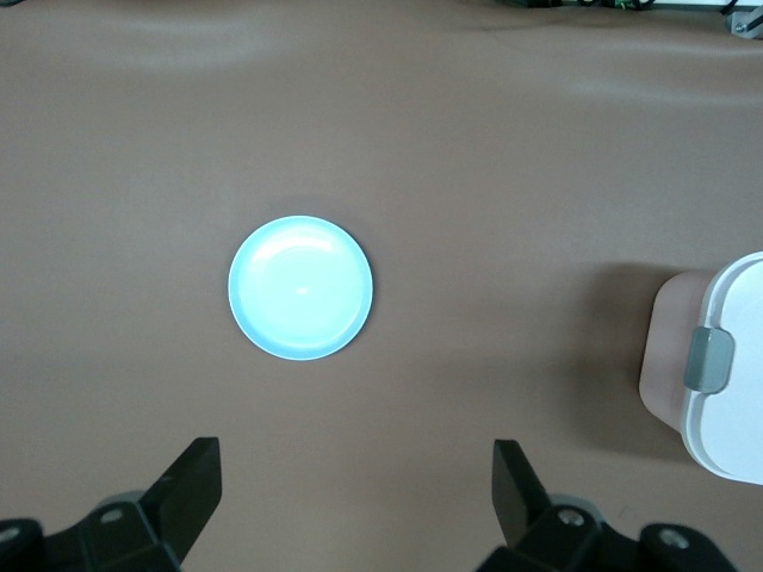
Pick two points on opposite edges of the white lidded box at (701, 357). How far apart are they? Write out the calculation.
Physical span ≈ 21.0 cm
Opposite edges: (701, 272), (701, 465)
Span in the image = 465 - 272 = 193 px
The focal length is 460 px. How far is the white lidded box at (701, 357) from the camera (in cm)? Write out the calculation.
Depth = focal length · physical span / span in the image = 460 · 21.0 / 193 = 50.1 cm
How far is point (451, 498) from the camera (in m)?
0.626
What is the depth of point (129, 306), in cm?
61.4
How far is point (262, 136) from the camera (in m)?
0.600
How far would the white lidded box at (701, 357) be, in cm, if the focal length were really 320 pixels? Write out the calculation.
Depth = focal length · physical span / span in the image = 320 · 21.0 / 193 = 34.8 cm
